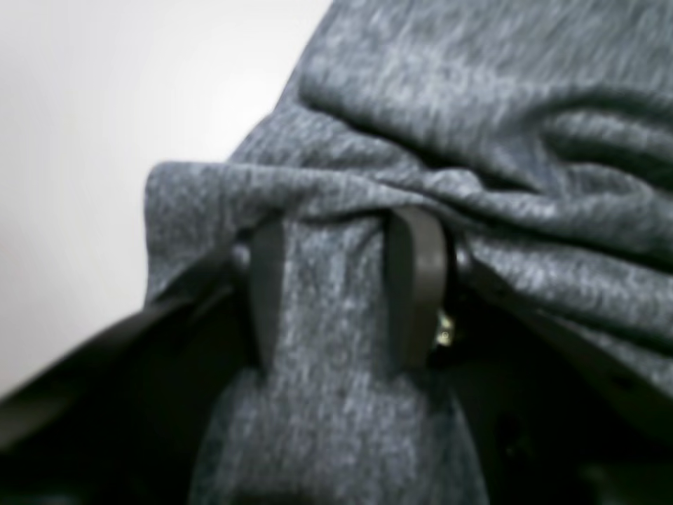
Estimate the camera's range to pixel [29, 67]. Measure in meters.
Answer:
0.120 m
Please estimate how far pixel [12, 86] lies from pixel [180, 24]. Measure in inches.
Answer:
2.2 in
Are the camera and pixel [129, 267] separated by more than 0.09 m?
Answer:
yes
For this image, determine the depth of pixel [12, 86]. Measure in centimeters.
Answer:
11.9 cm
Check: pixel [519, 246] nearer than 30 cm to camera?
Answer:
yes
